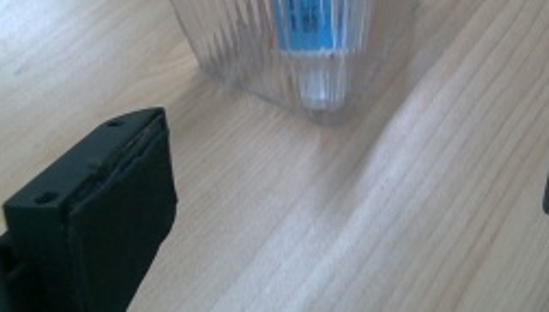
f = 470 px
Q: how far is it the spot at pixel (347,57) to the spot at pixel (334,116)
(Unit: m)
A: 0.037 meters
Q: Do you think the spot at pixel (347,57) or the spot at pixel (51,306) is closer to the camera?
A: the spot at pixel (51,306)
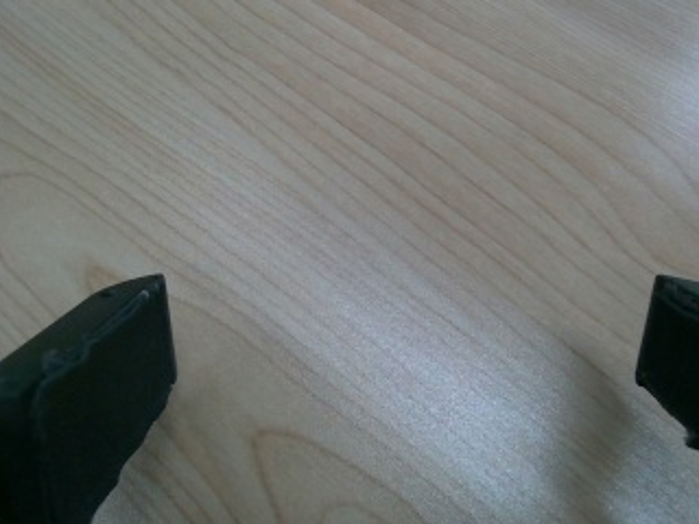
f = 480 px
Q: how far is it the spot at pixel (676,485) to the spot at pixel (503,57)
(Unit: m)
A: 0.126 meters
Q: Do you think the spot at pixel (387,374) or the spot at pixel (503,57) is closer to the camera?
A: the spot at pixel (387,374)
